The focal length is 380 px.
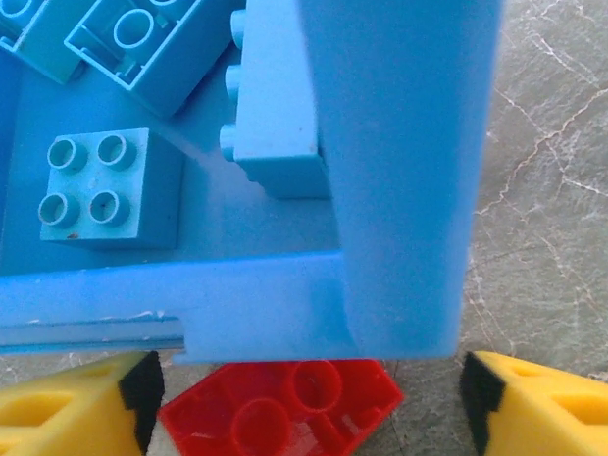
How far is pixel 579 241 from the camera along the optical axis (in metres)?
0.098

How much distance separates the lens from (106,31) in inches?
4.59

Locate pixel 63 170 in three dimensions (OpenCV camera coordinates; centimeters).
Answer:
(-6.8, -1.6, 10.8)

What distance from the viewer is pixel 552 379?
7.4 cm

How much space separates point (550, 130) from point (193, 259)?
110 mm

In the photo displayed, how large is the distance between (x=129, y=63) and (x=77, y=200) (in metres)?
0.046

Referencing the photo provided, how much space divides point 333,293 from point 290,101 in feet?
0.161

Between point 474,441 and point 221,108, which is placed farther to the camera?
point 221,108

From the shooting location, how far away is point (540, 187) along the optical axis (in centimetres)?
10.3

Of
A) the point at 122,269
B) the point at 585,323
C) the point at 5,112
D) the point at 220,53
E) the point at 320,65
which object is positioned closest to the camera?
the point at 320,65

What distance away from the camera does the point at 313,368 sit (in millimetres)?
89

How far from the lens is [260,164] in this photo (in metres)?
0.086

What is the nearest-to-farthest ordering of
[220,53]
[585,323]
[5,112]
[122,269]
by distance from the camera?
[122,269], [585,323], [220,53], [5,112]

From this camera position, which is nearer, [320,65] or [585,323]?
[320,65]

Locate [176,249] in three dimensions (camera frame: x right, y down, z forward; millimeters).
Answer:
(-40, 7, 119)

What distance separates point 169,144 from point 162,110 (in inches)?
0.41

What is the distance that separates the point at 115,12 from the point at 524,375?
0.475 ft

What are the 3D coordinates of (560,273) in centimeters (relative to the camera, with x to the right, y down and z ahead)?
(6.7, 1.2, 9.8)

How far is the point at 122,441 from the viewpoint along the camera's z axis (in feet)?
0.254

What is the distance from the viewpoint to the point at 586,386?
2.78 inches

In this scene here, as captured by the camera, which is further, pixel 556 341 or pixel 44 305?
pixel 556 341

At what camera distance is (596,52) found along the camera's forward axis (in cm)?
10.6

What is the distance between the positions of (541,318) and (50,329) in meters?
0.109
